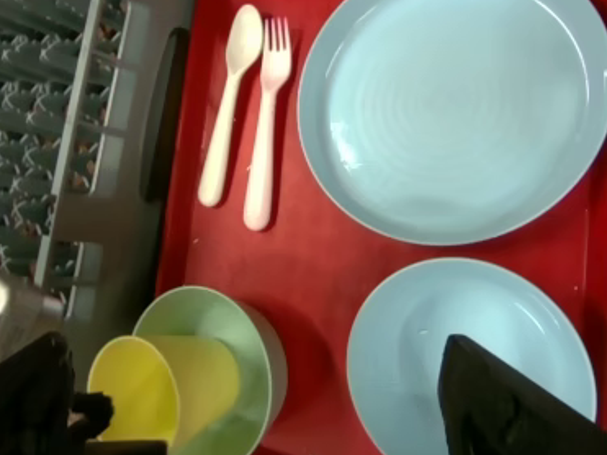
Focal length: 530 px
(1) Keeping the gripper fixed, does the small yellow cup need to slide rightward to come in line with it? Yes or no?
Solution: Yes.
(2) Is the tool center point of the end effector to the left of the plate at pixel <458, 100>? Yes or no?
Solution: Yes.
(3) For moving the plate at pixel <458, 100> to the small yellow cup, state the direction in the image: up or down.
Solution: Down.
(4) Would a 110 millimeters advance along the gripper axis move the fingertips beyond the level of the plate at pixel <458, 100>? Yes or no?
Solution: No.
